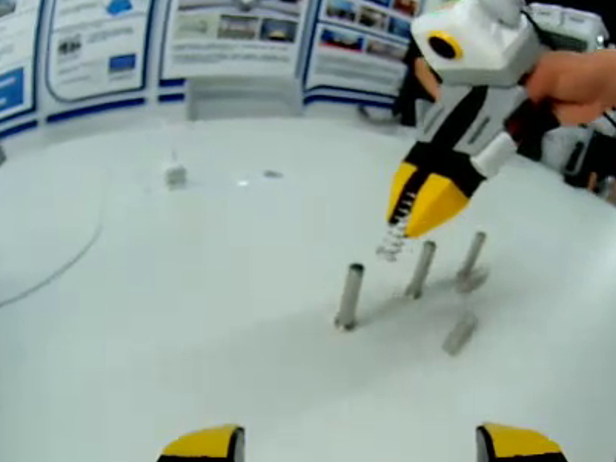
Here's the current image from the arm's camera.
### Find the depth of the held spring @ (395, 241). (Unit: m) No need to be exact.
0.22m

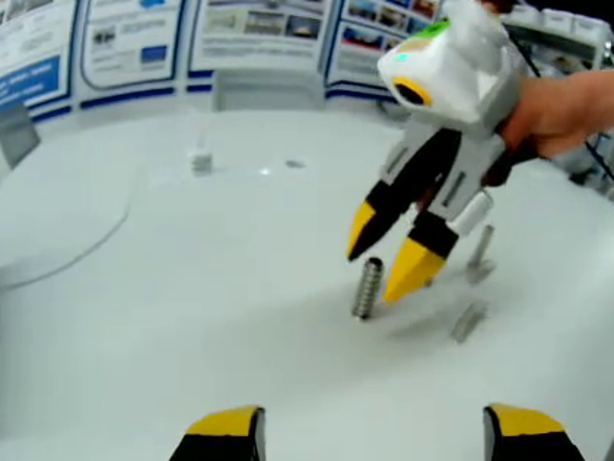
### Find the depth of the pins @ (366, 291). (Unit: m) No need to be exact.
0.23m

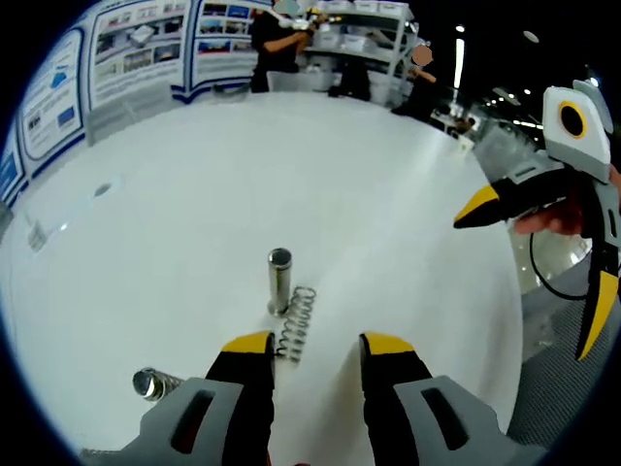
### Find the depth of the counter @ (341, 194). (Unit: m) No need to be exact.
0.25m

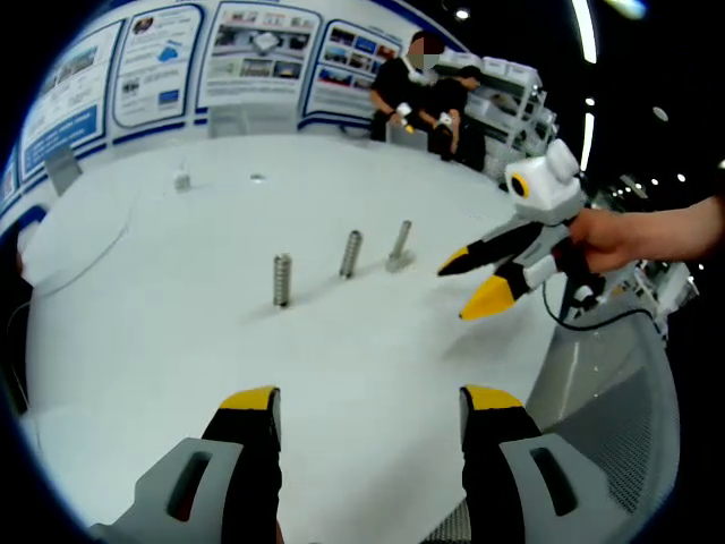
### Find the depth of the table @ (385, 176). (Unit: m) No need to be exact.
0.66m

